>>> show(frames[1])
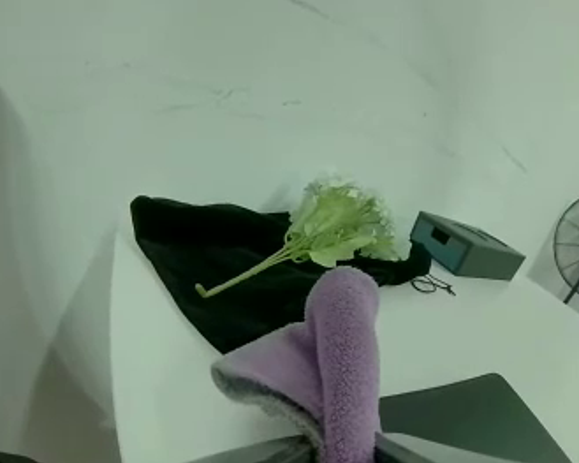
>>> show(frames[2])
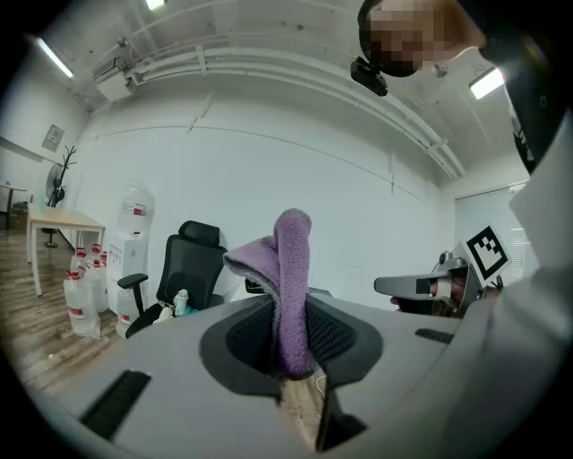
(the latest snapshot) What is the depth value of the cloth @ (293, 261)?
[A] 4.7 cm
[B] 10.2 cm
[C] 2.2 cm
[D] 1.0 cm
B
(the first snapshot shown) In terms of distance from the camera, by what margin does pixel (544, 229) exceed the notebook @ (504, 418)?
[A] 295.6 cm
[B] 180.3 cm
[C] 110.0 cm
C
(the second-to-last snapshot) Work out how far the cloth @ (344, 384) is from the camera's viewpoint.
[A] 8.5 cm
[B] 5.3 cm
A
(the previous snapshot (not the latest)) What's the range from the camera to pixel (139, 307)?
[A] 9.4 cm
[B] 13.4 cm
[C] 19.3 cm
C
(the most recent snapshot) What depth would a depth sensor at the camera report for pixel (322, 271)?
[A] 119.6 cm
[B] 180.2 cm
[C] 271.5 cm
A
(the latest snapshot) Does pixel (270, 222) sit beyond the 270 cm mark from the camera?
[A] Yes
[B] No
B
